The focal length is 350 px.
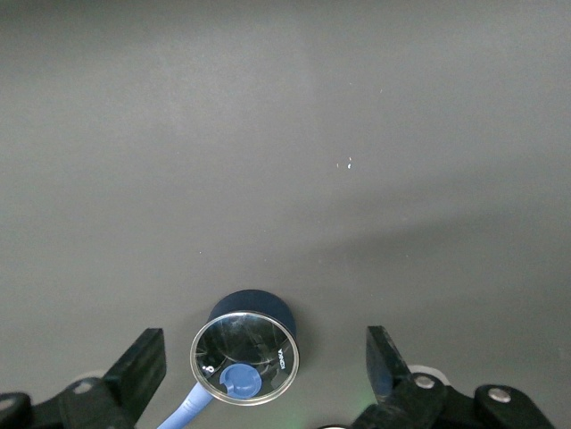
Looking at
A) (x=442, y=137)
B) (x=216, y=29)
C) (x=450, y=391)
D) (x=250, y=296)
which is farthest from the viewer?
(x=250, y=296)

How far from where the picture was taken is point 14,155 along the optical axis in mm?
548

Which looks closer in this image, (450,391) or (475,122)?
(450,391)

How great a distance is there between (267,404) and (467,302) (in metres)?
0.418

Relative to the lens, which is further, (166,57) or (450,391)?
(166,57)

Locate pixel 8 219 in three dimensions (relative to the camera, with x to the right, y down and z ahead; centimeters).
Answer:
(-47.0, 0.2, 57.6)

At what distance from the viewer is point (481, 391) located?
100 millimetres

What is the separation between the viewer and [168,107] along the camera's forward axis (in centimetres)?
52.6

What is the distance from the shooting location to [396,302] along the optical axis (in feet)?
1.990

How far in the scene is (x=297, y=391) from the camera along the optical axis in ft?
2.158

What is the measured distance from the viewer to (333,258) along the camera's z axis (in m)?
0.587

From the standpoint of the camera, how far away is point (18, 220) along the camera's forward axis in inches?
22.67

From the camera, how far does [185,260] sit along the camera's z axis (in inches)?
23.26

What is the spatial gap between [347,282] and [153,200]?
35.4 centimetres

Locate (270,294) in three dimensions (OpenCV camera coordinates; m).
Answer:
(-0.031, 0.132, 0.602)

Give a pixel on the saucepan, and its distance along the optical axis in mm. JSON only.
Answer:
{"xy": [250, 349], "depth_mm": 553}

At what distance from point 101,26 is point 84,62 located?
5.8 centimetres

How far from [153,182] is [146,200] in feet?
0.106
